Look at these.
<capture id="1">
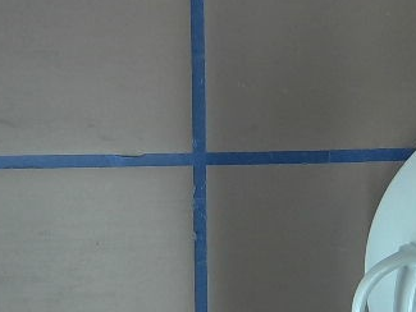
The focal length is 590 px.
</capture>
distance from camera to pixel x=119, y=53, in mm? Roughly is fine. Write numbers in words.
Four hundred twenty-nine millimetres.

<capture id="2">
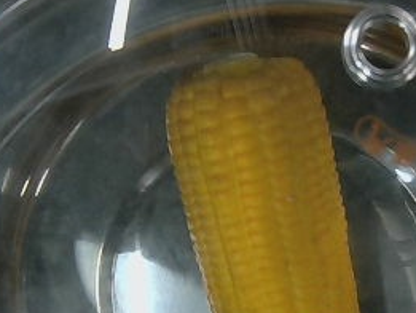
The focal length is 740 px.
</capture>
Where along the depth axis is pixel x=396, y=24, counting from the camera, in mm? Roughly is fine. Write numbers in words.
Two hundred three millimetres.

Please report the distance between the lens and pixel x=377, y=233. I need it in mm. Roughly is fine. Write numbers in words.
Two hundred eighty-one millimetres.

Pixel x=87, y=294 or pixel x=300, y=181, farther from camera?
Pixel x=87, y=294.

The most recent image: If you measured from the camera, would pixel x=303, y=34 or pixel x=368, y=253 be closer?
Pixel x=303, y=34.

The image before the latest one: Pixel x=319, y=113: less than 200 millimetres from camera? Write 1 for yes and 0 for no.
0

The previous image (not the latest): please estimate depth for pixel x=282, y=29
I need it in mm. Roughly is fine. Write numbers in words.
Four hundred twenty-eight millimetres.

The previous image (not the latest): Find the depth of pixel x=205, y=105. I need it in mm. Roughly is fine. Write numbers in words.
Four hundred thirty-six millimetres.

